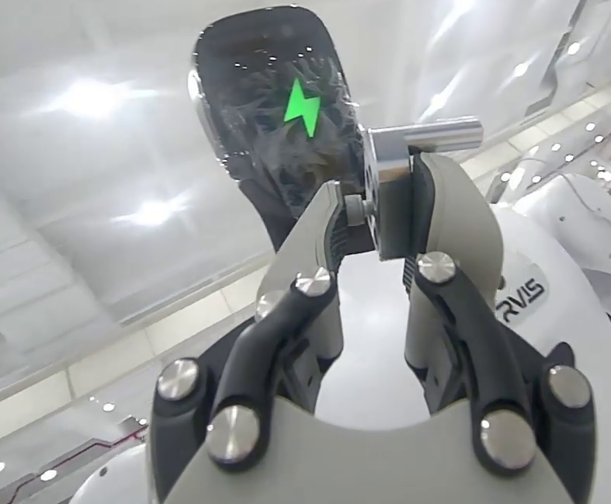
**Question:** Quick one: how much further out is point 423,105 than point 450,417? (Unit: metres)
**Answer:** 4.75 meters.

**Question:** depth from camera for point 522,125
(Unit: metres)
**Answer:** 5.82 meters.

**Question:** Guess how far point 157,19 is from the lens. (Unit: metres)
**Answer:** 3.28 meters.

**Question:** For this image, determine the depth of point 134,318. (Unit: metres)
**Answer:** 5.62 meters.

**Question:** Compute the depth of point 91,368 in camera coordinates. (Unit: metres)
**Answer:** 5.13 meters.

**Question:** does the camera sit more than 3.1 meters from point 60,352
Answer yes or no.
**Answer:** Yes.

